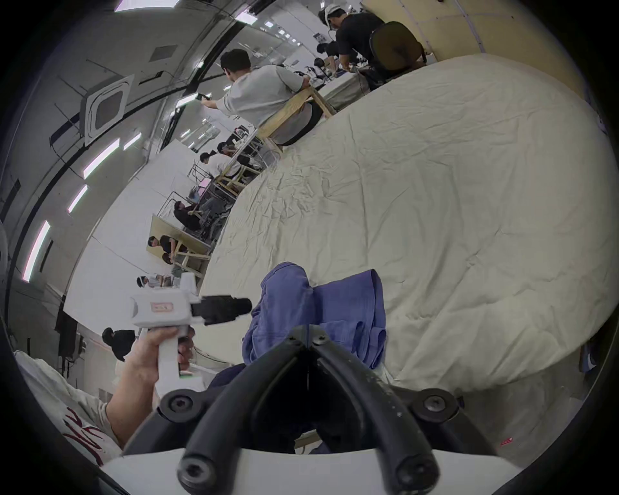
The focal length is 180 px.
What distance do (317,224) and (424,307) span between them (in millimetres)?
312

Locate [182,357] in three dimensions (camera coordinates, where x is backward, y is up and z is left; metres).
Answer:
(-0.227, -0.188, 0.218)

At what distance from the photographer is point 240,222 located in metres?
0.940

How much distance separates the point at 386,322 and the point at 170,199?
5.207 metres

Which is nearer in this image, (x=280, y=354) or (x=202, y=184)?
(x=280, y=354)

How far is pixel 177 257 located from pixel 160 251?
103.5 cm

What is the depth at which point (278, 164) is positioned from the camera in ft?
3.325

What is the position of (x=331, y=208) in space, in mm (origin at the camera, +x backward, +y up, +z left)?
(-437, 96, -54)

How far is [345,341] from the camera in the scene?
23.2cm

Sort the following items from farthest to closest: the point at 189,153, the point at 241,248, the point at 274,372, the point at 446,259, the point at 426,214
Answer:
the point at 189,153, the point at 241,248, the point at 426,214, the point at 446,259, the point at 274,372

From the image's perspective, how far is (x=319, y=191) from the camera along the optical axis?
20.36 inches

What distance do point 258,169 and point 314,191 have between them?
3742 mm

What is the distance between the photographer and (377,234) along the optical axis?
1.022 feet

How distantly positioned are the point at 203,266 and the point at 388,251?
3.752 metres

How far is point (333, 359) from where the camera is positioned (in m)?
0.070

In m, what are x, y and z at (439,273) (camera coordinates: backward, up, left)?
(-0.206, -0.034, -0.175)

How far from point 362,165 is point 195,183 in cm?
556.0

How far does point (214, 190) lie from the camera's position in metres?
3.642

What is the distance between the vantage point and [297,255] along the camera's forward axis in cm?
44.4

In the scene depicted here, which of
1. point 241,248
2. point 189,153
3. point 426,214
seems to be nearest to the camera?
point 426,214

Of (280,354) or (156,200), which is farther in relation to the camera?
(156,200)

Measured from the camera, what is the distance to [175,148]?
4.651m
